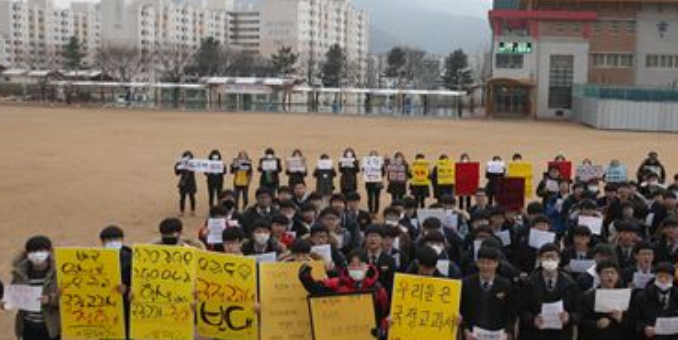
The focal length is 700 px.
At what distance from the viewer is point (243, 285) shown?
22.9ft

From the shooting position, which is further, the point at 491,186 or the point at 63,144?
the point at 63,144

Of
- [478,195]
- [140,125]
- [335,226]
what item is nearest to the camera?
[335,226]

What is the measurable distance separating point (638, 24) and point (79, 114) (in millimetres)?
48513

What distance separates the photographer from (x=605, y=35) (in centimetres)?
6004

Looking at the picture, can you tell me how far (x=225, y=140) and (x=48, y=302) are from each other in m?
31.6

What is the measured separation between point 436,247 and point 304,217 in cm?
294

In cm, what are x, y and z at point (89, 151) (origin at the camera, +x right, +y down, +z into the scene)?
(-1081, -76, 3201)

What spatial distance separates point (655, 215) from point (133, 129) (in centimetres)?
3898

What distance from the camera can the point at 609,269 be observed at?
627 centimetres

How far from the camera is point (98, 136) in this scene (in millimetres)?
39606

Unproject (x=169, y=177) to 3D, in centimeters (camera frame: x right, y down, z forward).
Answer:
(-557, 27, 2407)

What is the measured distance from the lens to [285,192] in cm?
1142

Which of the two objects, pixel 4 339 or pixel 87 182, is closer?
pixel 4 339

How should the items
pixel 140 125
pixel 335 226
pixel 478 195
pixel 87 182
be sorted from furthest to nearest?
pixel 140 125 > pixel 87 182 > pixel 478 195 > pixel 335 226

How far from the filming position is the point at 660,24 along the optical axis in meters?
59.1

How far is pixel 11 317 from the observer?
33.5ft

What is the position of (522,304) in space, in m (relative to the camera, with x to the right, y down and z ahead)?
(1.77, 1.29, 6.49)

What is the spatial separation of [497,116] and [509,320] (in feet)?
190

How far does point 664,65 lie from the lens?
59303 mm

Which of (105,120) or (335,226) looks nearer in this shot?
(335,226)

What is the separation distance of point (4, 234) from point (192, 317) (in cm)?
1018

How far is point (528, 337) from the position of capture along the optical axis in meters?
6.50
